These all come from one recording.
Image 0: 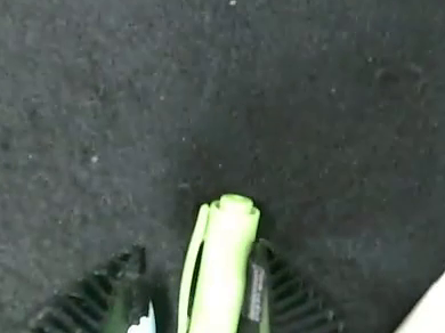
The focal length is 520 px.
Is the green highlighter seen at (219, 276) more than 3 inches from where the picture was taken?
yes
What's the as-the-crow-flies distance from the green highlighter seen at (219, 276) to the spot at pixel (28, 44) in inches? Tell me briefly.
I'd say 2.8 inches.
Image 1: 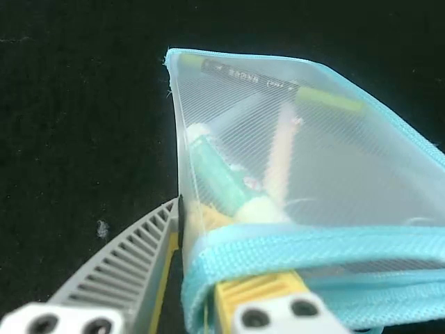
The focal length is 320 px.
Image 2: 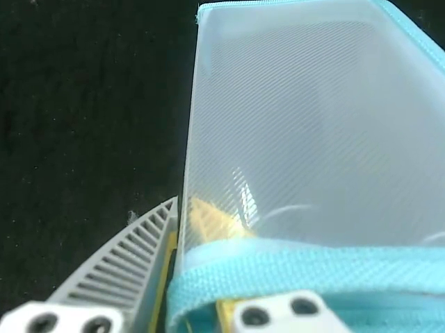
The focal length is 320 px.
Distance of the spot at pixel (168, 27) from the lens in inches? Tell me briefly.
It's 9.3 inches away.
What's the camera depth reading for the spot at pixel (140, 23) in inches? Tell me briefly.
It's roughly 9.3 inches from the lens.
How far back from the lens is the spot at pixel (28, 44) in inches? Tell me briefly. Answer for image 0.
It's about 4.8 inches away.
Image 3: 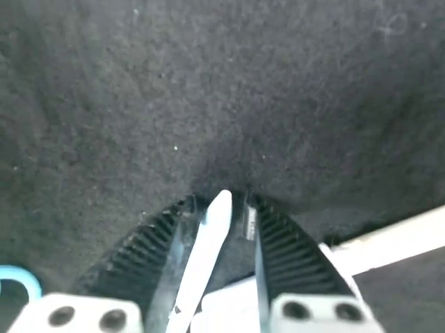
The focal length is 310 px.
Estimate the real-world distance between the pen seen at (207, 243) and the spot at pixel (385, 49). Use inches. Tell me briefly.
Roughly 3.6 inches.
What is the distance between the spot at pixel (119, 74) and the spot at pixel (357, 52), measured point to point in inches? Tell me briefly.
It's about 2.6 inches.
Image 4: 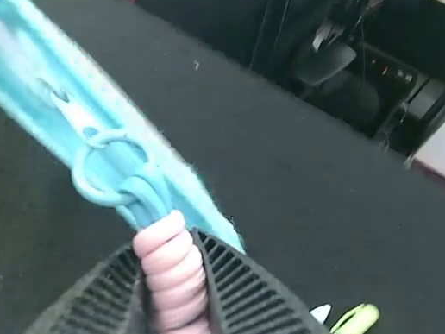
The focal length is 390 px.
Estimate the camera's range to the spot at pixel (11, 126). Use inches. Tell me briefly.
The depth is 12.2 inches.
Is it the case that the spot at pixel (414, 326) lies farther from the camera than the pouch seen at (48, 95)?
yes
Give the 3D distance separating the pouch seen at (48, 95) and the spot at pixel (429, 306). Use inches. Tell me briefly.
Looks like 12.1 inches.
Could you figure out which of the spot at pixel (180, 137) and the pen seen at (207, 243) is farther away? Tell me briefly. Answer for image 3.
The pen seen at (207, 243) is further.
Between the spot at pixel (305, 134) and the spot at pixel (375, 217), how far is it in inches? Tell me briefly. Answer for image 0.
Just about 1.1 inches.
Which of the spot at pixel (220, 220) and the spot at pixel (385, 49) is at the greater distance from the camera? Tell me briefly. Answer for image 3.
The spot at pixel (220, 220) is further.
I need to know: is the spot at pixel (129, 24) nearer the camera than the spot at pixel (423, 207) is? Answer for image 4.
no
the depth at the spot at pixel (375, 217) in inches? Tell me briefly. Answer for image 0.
5.1 inches from the camera.
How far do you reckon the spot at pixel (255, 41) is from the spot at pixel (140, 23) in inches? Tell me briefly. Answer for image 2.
Somewhere around 3.5 inches.
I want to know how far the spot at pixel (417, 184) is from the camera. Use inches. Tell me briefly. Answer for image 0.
The camera is 5.0 inches from the spot at pixel (417, 184).
